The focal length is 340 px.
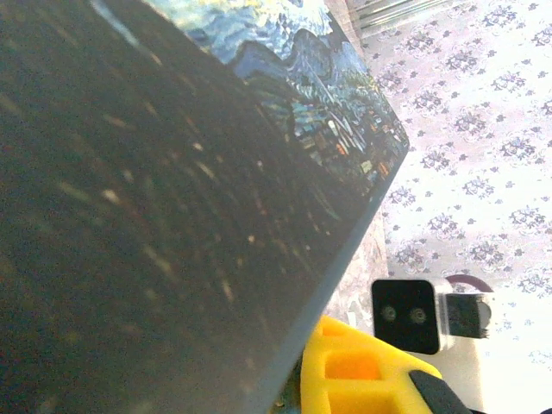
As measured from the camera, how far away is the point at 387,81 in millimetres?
648

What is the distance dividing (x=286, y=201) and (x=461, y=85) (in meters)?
0.654

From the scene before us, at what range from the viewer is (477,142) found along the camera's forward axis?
575mm

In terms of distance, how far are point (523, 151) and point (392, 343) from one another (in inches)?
20.51

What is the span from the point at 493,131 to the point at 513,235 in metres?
0.176

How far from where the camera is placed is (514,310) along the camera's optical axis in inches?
21.28

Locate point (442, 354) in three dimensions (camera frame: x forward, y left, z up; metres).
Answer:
(0.174, -0.088, -0.077)

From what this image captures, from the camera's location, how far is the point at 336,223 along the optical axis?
0.237 ft

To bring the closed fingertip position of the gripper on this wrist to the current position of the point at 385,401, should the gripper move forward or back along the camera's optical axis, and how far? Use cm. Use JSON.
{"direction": "back", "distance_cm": 3.5}

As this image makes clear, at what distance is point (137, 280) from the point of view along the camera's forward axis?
0.042 metres

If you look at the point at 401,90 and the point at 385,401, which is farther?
the point at 401,90

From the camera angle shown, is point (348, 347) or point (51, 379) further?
point (348, 347)

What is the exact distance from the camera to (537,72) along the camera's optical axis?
53.9cm

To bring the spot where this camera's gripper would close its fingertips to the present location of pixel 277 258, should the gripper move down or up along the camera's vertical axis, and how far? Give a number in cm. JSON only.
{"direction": "up", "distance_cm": 2.6}

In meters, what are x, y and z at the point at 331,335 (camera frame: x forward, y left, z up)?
(0.078, -0.013, -0.030)

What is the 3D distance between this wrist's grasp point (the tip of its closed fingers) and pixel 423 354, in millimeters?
124

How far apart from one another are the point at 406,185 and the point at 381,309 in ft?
1.590

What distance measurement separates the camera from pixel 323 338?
2.98 inches

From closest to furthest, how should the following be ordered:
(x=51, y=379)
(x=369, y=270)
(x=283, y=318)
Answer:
(x=51, y=379) < (x=283, y=318) < (x=369, y=270)

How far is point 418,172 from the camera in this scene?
617mm

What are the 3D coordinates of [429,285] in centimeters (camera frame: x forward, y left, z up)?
(17.6, -8.2, -4.1)

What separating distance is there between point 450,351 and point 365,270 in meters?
0.328

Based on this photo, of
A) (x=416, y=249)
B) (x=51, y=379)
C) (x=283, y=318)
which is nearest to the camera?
(x=51, y=379)

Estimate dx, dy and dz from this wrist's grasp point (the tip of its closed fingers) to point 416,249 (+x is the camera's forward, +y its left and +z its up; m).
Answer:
(0.524, -0.258, -0.043)

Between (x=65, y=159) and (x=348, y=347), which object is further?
(x=348, y=347)

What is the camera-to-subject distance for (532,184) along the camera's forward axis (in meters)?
0.536

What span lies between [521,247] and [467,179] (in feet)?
0.442
